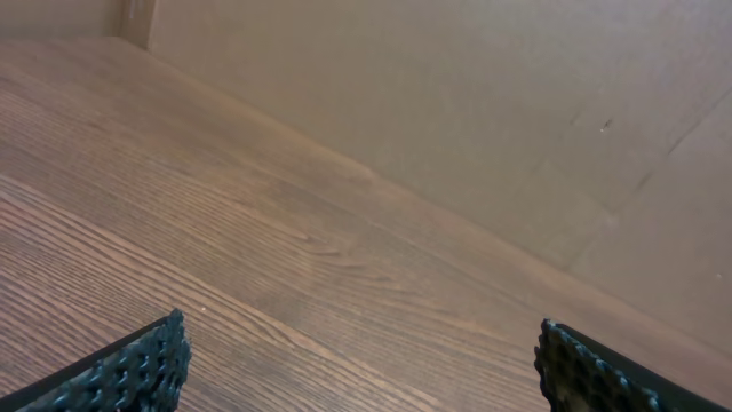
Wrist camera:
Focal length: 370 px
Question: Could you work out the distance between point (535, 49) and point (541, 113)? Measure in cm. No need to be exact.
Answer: Looks like 9 cm.

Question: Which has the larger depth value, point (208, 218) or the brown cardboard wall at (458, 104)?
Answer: The brown cardboard wall at (458, 104), I'd say.

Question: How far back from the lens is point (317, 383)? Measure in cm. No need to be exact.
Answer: 27 cm or so.

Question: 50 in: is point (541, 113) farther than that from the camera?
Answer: No

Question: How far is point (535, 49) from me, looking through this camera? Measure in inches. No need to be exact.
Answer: Estimated at 20 in.

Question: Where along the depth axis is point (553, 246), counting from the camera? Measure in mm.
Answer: The depth is 624 mm.

